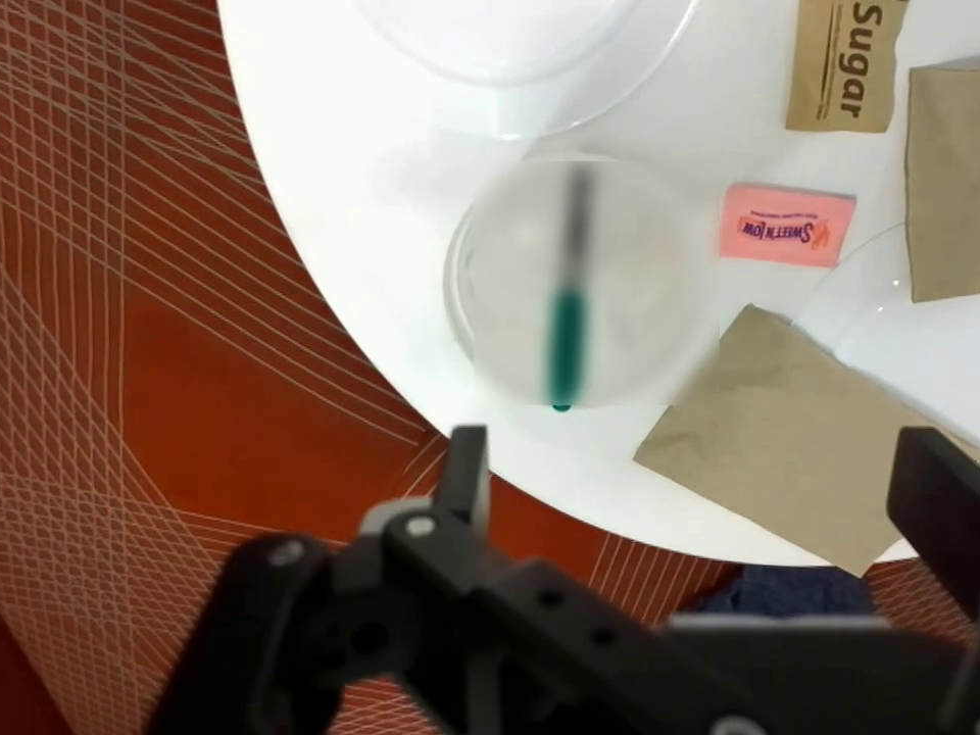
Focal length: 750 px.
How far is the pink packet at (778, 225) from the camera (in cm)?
37.2
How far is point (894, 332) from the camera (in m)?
0.387
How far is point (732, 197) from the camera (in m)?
0.359
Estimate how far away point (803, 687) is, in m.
0.086
